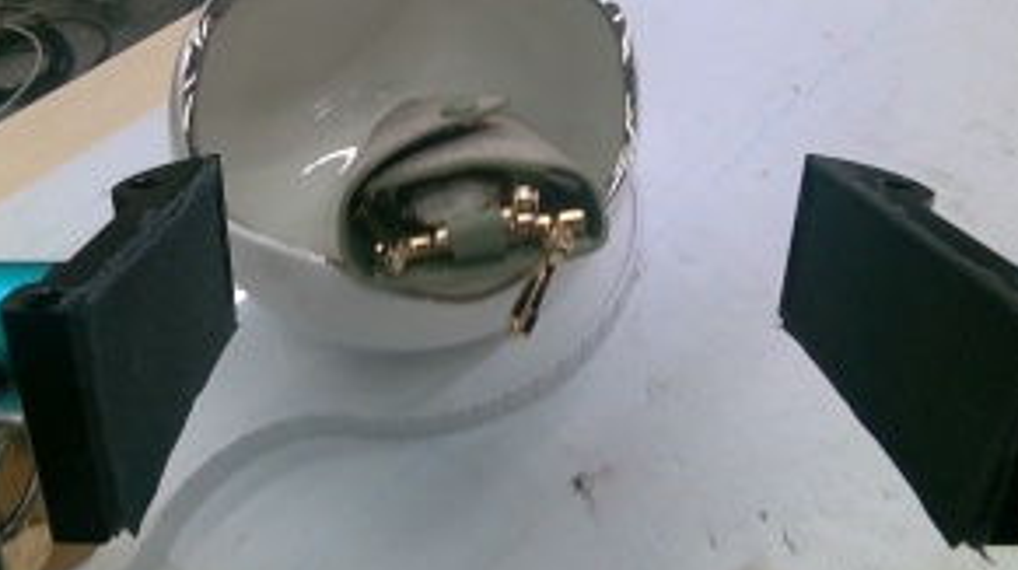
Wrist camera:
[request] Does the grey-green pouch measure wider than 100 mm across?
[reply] No.
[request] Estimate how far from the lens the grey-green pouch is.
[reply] That's 167 mm.
